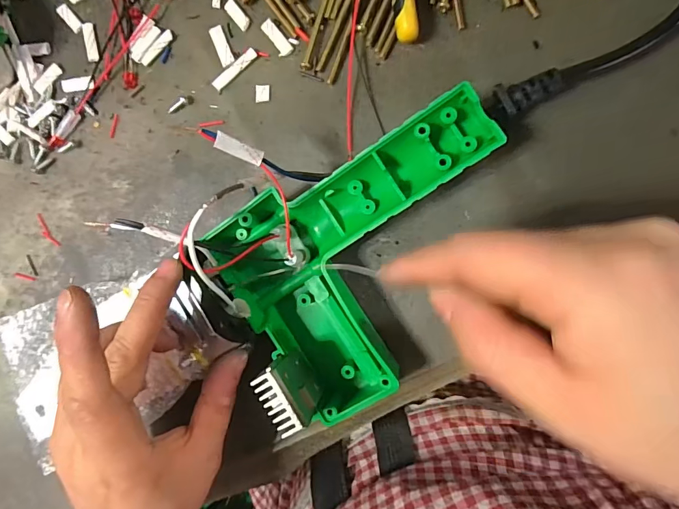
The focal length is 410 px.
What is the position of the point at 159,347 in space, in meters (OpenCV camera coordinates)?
(-0.092, 0.048, 0.203)

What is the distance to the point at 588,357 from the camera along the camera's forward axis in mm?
111

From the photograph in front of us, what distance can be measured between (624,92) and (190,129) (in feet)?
0.744

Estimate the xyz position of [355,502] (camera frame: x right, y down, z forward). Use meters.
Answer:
(0.008, 0.144, 0.240)

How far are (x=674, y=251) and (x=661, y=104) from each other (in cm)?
14.4

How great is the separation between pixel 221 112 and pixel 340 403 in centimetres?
17.7

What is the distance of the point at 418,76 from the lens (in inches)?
8.68

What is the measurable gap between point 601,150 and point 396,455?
21.3cm

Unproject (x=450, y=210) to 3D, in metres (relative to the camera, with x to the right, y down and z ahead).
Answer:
(0.058, -0.023, 0.220)

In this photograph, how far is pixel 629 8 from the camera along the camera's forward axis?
204mm

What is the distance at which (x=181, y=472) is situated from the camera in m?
0.180

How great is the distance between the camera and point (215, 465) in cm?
20.0

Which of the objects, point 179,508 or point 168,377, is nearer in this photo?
point 179,508

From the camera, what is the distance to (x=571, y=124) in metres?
0.214

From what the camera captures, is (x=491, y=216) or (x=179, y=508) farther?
(x=491, y=216)

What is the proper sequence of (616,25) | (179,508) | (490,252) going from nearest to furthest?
(490,252) < (179,508) < (616,25)

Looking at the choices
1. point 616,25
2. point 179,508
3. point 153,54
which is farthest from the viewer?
point 153,54

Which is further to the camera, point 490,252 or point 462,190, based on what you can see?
point 462,190

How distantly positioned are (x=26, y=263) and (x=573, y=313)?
293 millimetres

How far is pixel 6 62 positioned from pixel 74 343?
20.8 centimetres

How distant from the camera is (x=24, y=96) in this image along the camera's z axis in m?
0.238

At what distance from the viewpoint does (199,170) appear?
23.2 centimetres

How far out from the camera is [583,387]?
0.115 meters
